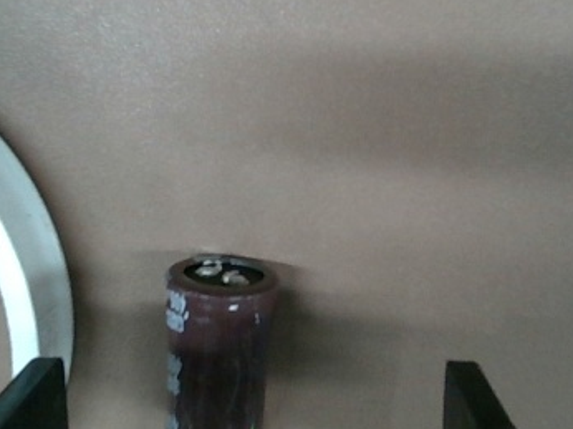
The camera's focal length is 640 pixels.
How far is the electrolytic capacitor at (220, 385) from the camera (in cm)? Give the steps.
Actual span ≈ 2.5 cm
Edge pixels: (168, 383), (266, 387)
Span in pixels = sqrt((266 - 168)^2 + (387 - 383)^2) = 98 px
Depth = focal length * actual span / span in pixels = 640 * 2.5 / 98 = 16.3 cm
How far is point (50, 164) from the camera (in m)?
0.183
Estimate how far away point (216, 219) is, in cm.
18.1
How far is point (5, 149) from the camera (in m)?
0.180
